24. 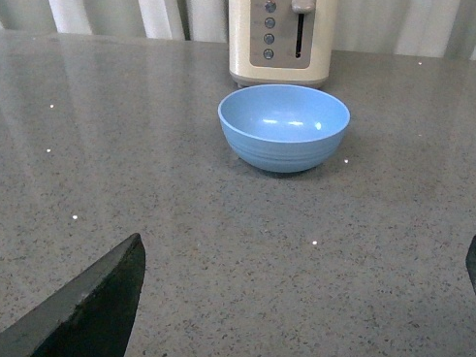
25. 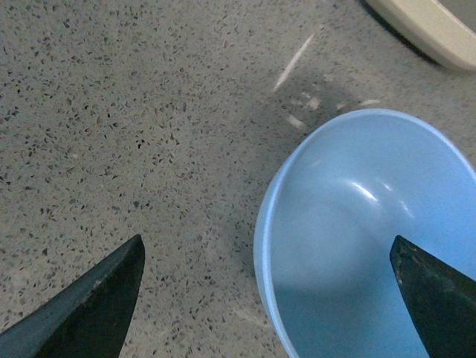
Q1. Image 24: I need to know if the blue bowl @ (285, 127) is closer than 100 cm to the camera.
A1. yes

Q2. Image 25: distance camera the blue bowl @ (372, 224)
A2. 18.2 cm

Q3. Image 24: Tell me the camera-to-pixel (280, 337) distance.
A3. 24.1 cm

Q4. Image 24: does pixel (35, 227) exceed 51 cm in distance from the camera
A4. no

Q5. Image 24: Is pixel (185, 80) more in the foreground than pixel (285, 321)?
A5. no

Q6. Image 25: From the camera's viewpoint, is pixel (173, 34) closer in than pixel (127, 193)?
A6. no

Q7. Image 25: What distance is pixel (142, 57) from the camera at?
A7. 16.3 cm

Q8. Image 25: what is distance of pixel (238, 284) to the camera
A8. 16.2 cm

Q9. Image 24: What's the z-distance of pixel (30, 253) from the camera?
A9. 30.2 cm

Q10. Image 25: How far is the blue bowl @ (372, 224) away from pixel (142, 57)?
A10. 16.6 cm

